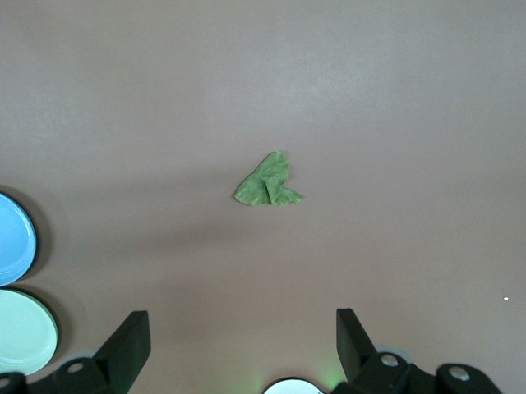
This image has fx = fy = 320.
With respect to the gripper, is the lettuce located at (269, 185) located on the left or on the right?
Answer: right
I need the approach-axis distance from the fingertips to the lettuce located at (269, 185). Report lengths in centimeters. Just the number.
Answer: 43.1
